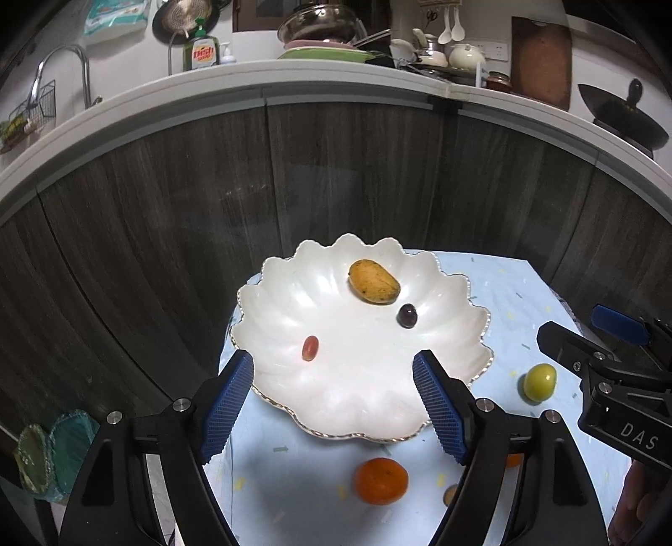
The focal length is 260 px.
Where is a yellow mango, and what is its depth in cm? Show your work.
Location: (374, 282)
Opposite edges: (350, 265), (394, 301)
Span in pixels = √((394 - 350)² + (301 - 265)²) = 57 px
True span ≈ 7.6 cm
Depth = focal length × true span / span in pixels = 260 × 7.6 / 57 = 34.7 cm
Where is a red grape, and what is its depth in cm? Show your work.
Location: (310, 347)
Opposite edges: (307, 361), (313, 336)
Span in pixels = √((313 - 307)² + (361 - 336)²) = 26 px
True span ≈ 3.0 cm
Depth = focal length × true span / span in pixels = 260 × 3.0 / 26 = 30.0 cm
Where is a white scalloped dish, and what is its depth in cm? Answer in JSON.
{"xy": [294, 303], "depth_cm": 33.8}
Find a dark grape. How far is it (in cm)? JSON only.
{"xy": [408, 316], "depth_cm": 31.4}
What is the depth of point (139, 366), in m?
0.437
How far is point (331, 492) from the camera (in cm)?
17.8
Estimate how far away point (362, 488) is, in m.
0.160
